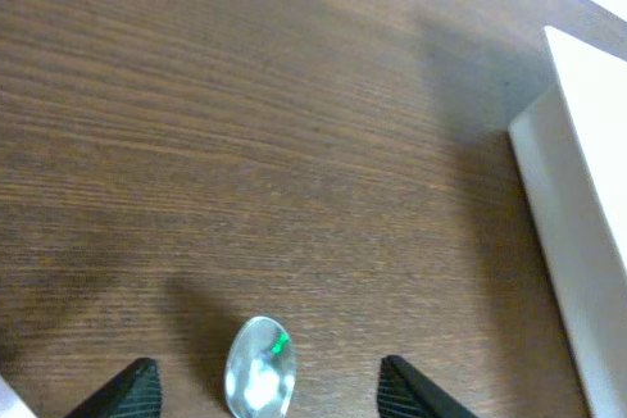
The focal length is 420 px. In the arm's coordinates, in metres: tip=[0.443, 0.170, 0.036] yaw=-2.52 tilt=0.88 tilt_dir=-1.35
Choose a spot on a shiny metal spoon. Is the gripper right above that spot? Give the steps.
Shiny metal spoon: at (260, 367)
Where the gripper would land: (204, 377)
Error right in the picture ≈ 0.015 m
Error up in the picture ≈ 0.003 m
Picture right, in the arm's axes = (cos(yaw), sin(yaw)) = (cos(-2.52), sin(-2.52)) = (-0.813, -0.582)
Picture up, in the arm's axes = (-sin(yaw), cos(yaw)) = (0.582, -0.813)
Move = error right × picture right + error up × picture up = 0.015 × (-0.813, -0.582) + 0.003 × (0.582, -0.813) = (-0.010, -0.011) m
Target = tip + move = (0.443, 0.170) + (-0.010, -0.011) = (0.433, 0.159) m
Distance to move = √((-0.010)² + (-0.011)²) = 0.015 m
Lined up (within 0.02 m)? 0.015 < 0.02, so yes
